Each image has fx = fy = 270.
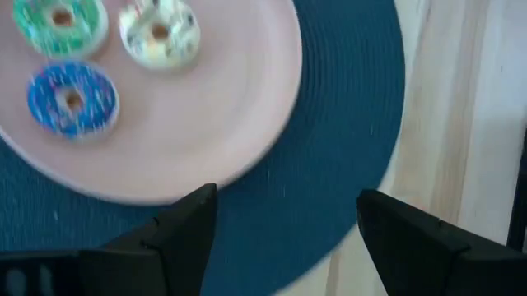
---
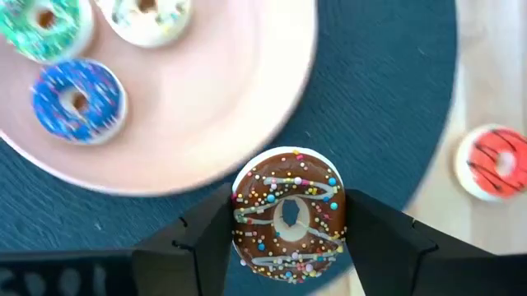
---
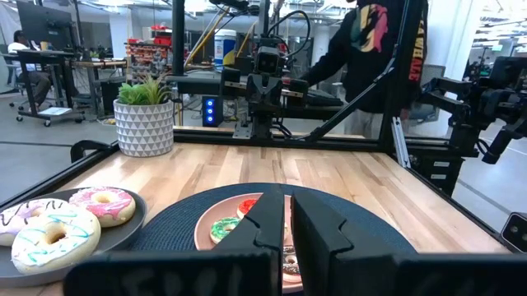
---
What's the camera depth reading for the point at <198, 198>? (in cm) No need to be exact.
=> 47 centimeters.
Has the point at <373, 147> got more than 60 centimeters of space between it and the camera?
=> Yes.
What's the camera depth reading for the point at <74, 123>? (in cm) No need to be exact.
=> 366 centimeters.
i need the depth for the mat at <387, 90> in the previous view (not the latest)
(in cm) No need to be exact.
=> 18 centimeters.
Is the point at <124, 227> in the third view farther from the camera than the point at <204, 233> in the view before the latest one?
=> Yes.
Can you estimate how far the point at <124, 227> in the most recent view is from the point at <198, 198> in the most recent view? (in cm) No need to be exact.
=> 13 centimeters.
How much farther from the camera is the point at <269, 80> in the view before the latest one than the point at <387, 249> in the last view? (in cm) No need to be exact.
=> 10 centimeters.
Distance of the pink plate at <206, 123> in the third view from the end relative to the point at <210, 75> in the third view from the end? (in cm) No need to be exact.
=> 3 centimeters.
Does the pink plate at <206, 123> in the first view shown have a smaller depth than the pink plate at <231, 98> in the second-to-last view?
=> No.
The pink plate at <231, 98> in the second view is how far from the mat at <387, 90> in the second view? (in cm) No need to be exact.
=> 10 centimeters.
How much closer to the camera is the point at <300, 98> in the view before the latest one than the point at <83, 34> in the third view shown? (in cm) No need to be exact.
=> 413 centimeters.
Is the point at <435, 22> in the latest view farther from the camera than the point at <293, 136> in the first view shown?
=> Yes.
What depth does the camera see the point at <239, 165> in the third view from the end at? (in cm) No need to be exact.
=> 17 centimeters.
